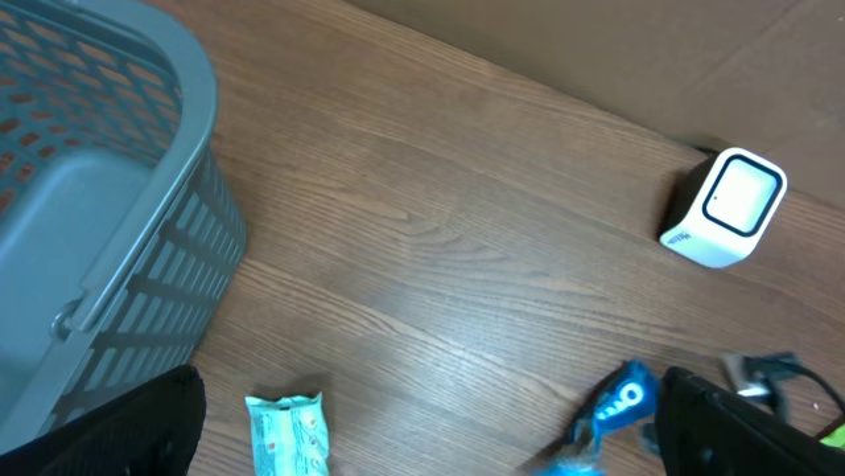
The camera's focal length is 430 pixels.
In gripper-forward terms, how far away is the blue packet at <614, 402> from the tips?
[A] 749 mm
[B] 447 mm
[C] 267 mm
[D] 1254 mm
[C]
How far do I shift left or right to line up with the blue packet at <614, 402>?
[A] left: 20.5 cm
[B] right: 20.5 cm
[B]
